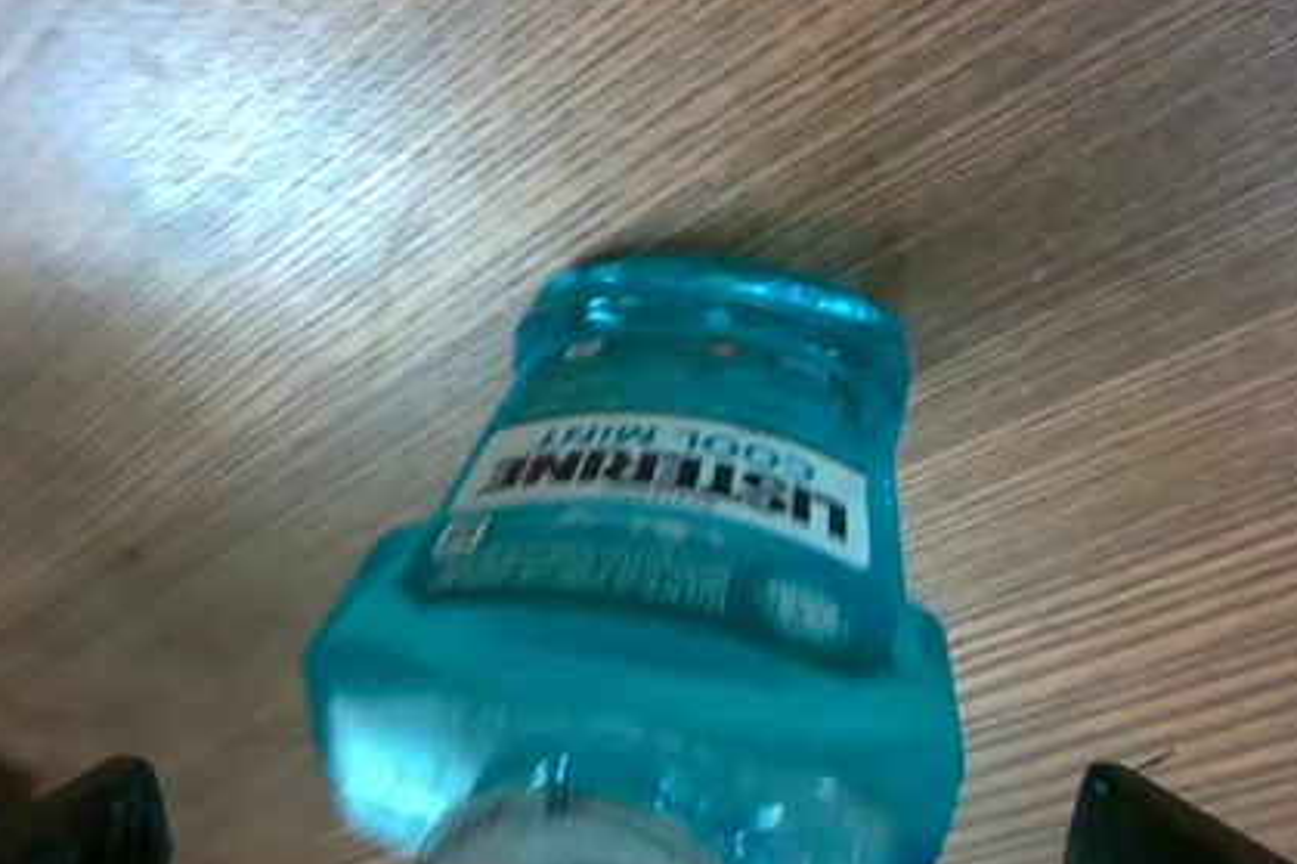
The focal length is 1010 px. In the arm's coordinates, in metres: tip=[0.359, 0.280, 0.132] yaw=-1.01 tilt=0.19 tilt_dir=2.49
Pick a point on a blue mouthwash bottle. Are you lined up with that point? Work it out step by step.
Blue mouthwash bottle: pixel (636, 692)
Where the gripper would land: (613, 810)
Offset right in the image ≈ 0.000 m
Offset up in the image ≈ 0.007 m
Image right, in the arm's axes = (cos(yaw), sin(yaw)) = (cos(-1.01), sin(-1.01)) = (0.532, -0.847)
Image up, in the arm's axes = (-sin(yaw), cos(yaw)) = (0.847, 0.532)
Move = offset right · image right + offset up · image up = 0.000 · (0.532, -0.847) + 0.007 · (0.847, 0.532) = (0.006, 0.004) m
Goal = tip + move = (0.359, 0.280) + (0.006, 0.004) = (0.365, 0.284) m
Distance to move = √(0.006² + 0.004²) = 0.007 m
Lined up (within 0.02 m)? 0.007 < 0.02, so yes
